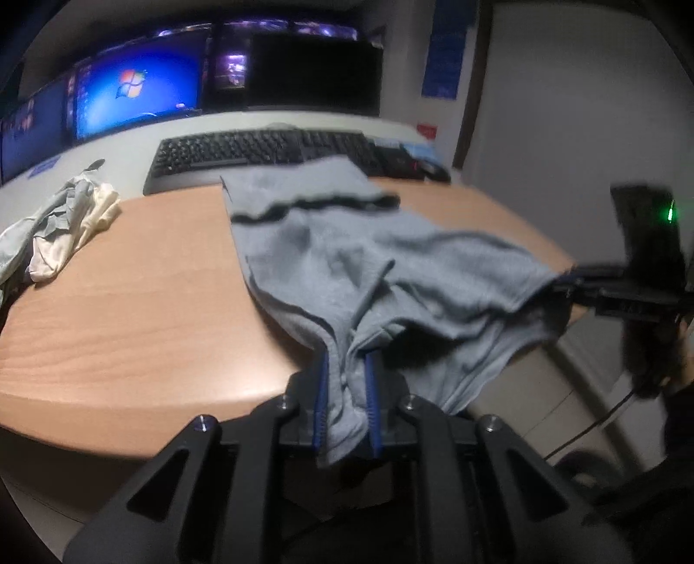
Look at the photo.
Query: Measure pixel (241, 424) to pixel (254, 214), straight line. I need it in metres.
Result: Just about 0.206 metres.
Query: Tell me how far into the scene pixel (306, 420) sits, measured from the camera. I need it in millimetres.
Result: 72 millimetres, roughly.
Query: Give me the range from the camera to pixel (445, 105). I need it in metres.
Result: Roughly 1.722 metres from the viewpoint.
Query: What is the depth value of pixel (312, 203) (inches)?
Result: I'd estimate 11.0 inches.
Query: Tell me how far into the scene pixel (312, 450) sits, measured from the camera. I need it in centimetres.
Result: Approximately 6.3 centimetres.
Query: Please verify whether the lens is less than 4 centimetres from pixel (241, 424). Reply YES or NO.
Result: NO.
